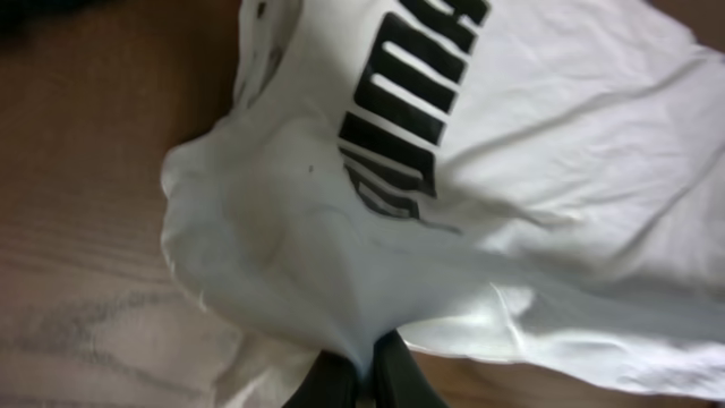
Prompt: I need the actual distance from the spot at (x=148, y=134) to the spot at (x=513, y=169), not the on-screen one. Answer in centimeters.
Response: 29.7

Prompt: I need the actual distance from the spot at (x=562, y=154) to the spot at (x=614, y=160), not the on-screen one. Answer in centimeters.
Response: 8.1

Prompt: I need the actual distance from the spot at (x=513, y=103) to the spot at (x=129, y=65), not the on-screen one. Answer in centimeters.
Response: 30.5

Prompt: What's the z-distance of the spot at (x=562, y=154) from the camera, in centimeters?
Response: 36.7

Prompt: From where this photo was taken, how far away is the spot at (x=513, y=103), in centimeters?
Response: 34.0

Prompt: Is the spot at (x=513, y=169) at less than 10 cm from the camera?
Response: No.

